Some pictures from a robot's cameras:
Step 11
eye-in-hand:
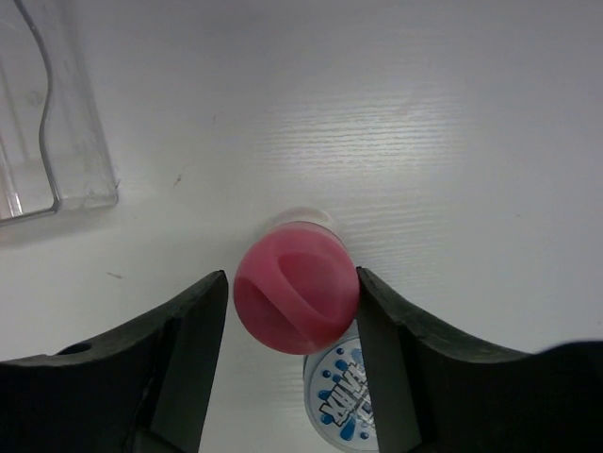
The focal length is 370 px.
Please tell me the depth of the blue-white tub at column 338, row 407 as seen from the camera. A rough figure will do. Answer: Approximately 18 cm.
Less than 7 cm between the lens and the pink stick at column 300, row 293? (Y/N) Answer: N
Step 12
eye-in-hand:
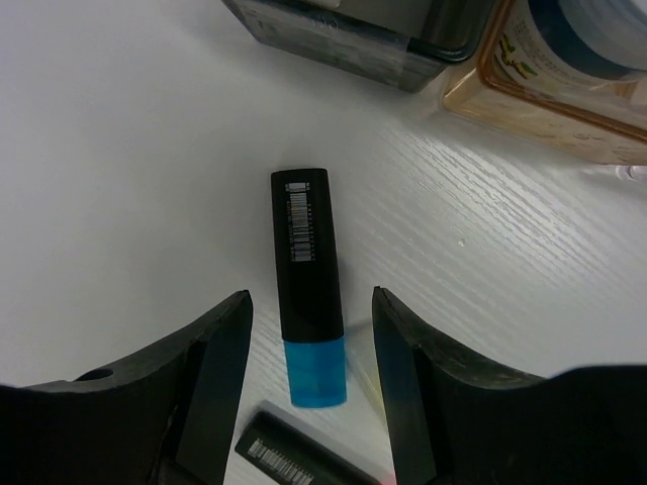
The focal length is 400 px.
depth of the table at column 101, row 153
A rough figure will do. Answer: 18 cm, roughly.
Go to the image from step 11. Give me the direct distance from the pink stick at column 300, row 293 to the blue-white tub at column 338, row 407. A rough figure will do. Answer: 10 cm or so.
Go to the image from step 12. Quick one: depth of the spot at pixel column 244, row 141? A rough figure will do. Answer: I'd say 17 cm.
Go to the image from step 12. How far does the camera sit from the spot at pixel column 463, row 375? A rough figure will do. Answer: About 7 cm.
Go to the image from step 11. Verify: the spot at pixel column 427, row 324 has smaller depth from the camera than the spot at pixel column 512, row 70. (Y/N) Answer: Y
